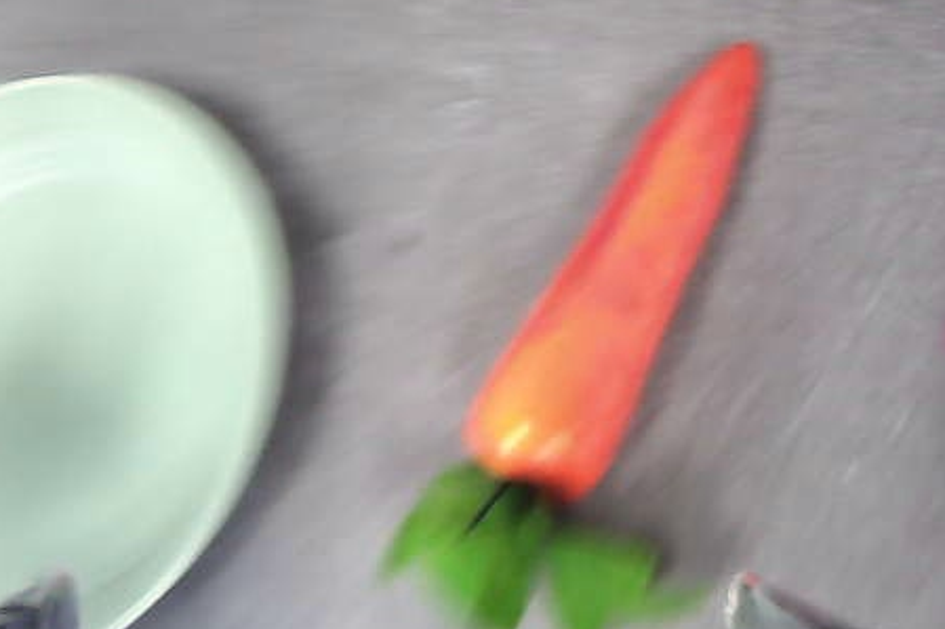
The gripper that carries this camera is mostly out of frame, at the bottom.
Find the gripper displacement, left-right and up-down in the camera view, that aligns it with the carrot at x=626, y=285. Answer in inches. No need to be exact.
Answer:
2 in right; 1 in up
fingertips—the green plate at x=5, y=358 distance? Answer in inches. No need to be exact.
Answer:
10 in
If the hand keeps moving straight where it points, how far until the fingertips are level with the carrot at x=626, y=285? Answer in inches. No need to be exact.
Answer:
5 in
